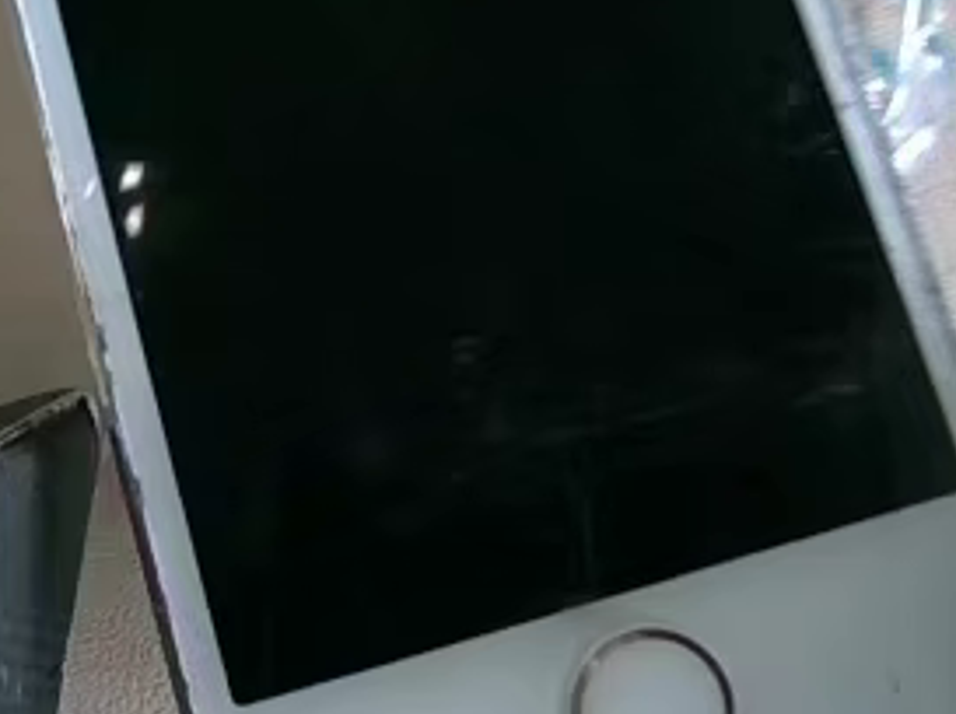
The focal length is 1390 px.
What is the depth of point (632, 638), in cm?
8.8
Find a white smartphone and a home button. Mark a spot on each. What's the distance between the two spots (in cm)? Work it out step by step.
White smartphone: at (579, 519), depth ~ 8.9 cm
Home button: at (649, 698), depth ~ 8.7 cm
Difference in the image plane ~ 1.2 cm
Depth difference = 8.9 - 8.7 = 0.2 cm
Straight-line distance = sqrt(difference in the image plane**2 + depth difference**2) = sqrt(1.2**2 + 0.2**2) = 1.2 cm
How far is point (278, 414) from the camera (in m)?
0.090
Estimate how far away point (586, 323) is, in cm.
9.3
